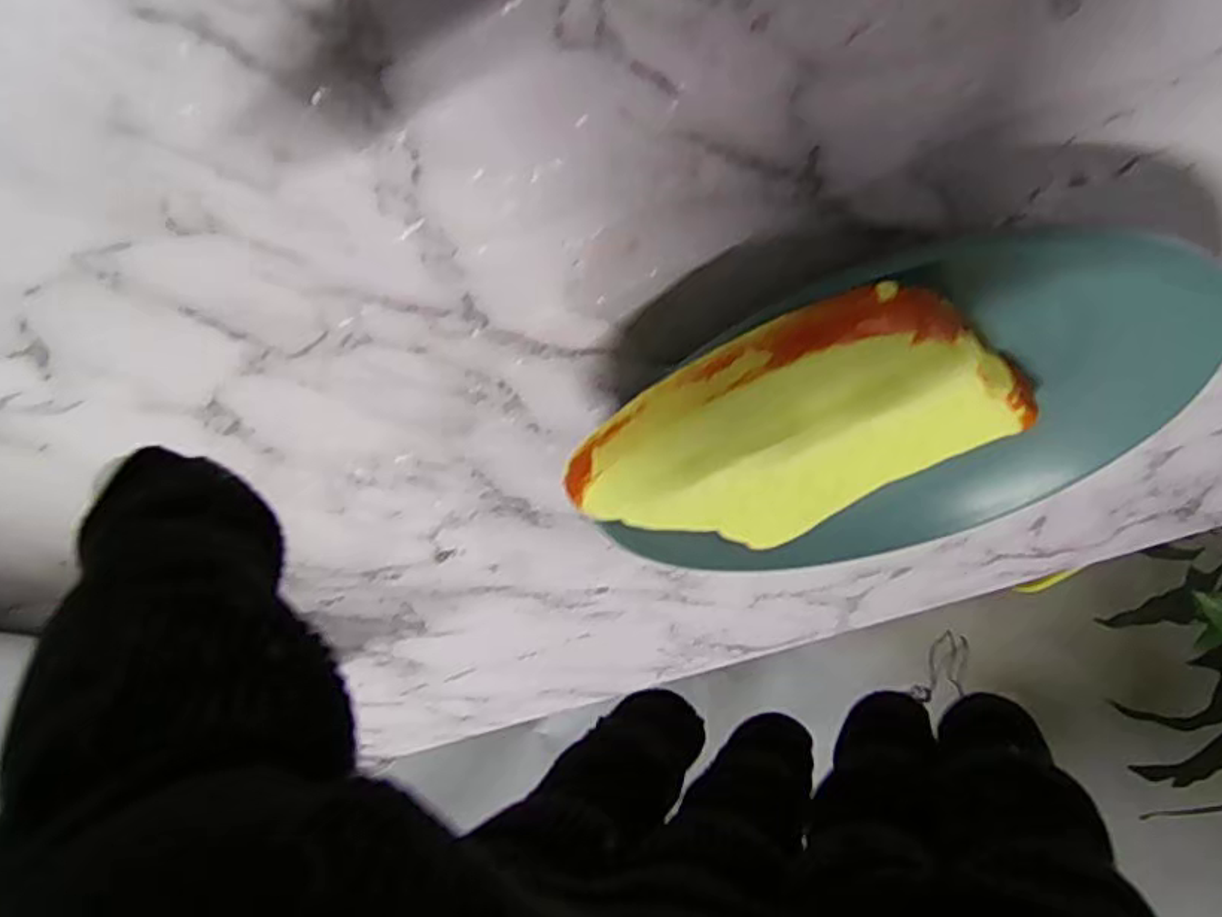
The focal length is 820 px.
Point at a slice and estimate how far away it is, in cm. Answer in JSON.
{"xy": [859, 391], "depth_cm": 19.6}
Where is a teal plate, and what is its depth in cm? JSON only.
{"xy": [1105, 304], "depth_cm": 19.7}
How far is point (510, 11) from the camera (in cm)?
12.3
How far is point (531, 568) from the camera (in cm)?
32.0
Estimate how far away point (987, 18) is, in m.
0.14
